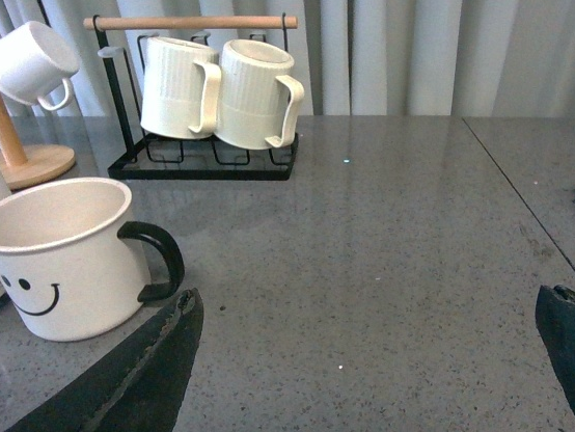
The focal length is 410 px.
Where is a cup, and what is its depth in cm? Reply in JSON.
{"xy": [64, 255], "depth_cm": 24.8}
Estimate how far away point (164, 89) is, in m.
0.437
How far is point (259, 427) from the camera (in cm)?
23.4
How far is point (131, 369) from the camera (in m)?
0.071
